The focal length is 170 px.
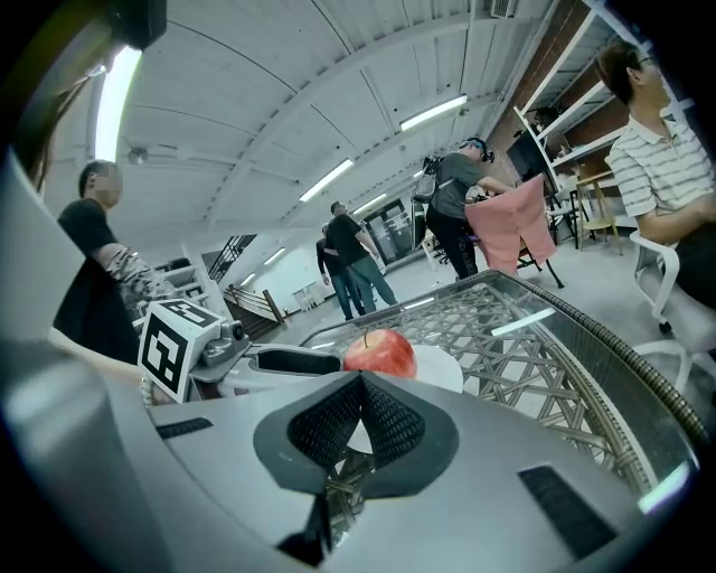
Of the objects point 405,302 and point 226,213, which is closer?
point 405,302

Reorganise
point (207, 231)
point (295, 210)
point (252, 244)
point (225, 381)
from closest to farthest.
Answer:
point (225, 381) < point (207, 231) < point (295, 210) < point (252, 244)

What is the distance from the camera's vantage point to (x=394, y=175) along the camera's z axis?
14.953 ft

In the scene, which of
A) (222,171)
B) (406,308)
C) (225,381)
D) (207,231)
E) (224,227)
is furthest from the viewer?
(224,227)

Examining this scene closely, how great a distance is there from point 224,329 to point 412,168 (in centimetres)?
591.3

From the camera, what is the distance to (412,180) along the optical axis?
4.712m

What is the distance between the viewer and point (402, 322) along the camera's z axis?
0.383 meters

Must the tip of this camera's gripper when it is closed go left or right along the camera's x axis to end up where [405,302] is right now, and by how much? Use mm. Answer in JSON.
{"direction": "right", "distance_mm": 135}

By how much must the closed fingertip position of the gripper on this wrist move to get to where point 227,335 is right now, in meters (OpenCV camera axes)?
(-0.133, -0.004, 0.042)

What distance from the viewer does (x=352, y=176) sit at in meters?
3.710

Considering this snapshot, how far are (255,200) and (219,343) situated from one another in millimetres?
3814

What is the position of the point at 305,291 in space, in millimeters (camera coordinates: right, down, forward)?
(-1733, 96, 5247)

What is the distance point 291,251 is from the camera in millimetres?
4959

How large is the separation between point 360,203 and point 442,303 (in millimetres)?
5386

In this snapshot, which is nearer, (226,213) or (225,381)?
(225,381)

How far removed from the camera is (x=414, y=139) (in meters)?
3.041

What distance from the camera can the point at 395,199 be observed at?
16.070 feet

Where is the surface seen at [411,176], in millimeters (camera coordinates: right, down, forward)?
(1579, -3478, 4534)

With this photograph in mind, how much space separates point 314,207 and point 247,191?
2.066 m

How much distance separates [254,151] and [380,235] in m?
4.174

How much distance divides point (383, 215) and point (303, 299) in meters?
3.712

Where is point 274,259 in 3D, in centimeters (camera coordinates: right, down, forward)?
(-274.0, -94.7, 502.4)

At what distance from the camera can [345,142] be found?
2.479m

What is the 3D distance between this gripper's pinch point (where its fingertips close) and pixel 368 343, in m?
0.067

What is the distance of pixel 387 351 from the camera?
153 millimetres

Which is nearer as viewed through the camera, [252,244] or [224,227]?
[224,227]

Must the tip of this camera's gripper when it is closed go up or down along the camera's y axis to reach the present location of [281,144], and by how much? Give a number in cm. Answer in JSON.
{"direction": "up", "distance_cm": 217.5}
